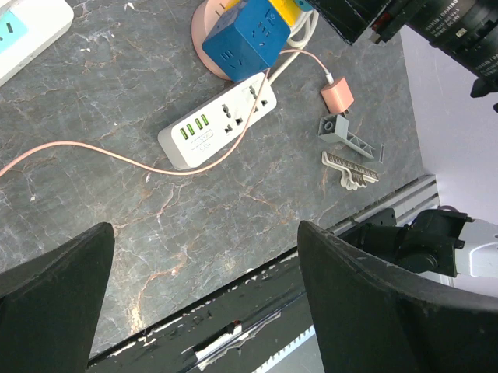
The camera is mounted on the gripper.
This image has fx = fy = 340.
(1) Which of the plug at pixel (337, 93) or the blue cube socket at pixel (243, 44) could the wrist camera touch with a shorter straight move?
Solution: the blue cube socket
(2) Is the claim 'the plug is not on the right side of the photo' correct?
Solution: no
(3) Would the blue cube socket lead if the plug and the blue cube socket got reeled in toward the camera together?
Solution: yes
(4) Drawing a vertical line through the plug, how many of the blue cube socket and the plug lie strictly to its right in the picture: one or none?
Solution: none
